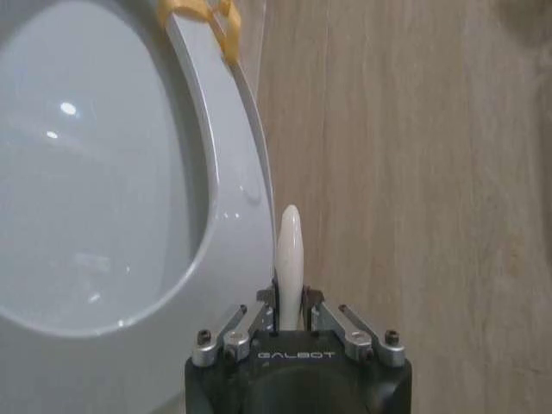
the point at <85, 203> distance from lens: 25.8 cm
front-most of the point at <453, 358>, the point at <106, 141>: the point at <106, 141>
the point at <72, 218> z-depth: 24.8 cm
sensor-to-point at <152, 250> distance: 29.7 cm
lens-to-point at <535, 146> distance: 43.5 cm
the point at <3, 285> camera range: 20.5 cm
